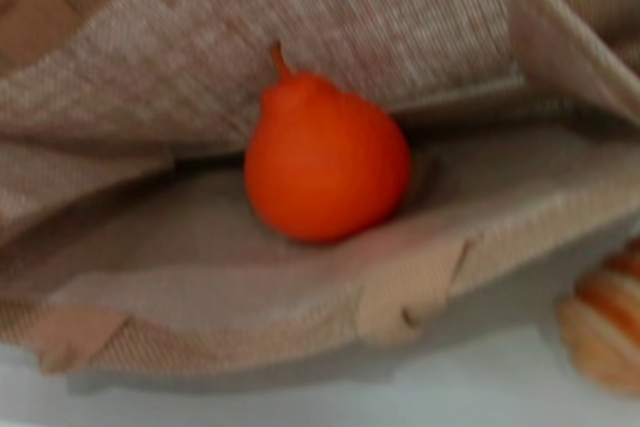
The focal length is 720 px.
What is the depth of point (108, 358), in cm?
29.5
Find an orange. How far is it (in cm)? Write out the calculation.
Pixel: (326, 156)
Edge pixels: (258, 125), (394, 210)
Apparent size = √((394 - 258)² + (210 - 125)²) = 160 px
Real size ≈ 7.5 cm
Distance from the camera = focal length · real size / apparent size = 720 · 7.5 / 160 = 33.8 cm
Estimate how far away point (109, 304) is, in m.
0.33
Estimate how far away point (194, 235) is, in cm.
36.8
